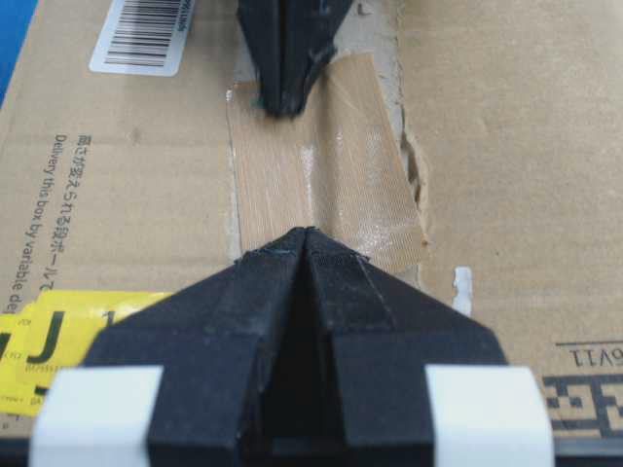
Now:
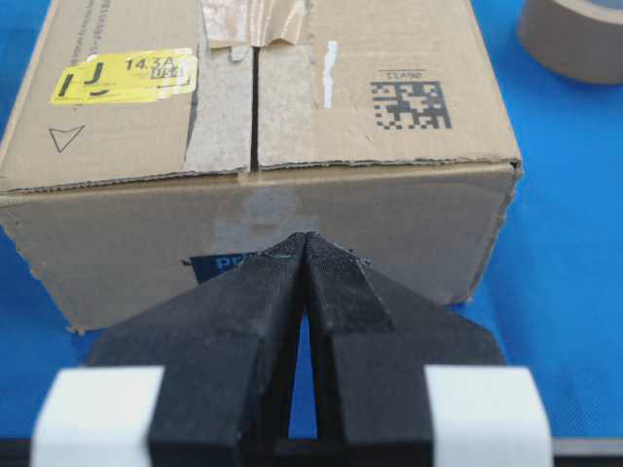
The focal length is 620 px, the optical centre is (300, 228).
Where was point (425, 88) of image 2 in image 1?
out of view
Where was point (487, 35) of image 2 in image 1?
out of view
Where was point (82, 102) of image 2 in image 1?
out of view
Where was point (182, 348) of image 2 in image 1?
on the gripper
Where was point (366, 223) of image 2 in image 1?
out of view
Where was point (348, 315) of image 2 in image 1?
on the gripper
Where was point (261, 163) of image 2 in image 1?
out of view
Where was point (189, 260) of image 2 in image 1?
out of view
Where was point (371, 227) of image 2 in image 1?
out of view
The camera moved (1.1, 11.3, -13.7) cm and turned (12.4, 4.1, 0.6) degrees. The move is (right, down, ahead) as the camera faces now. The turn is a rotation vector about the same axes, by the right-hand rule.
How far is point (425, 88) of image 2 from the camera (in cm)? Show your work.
In image 1: out of view, so can't triangulate
Depth ~ 26.6 cm
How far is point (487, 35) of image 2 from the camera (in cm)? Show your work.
In image 1: out of view, so can't triangulate
Depth ~ 46.5 cm
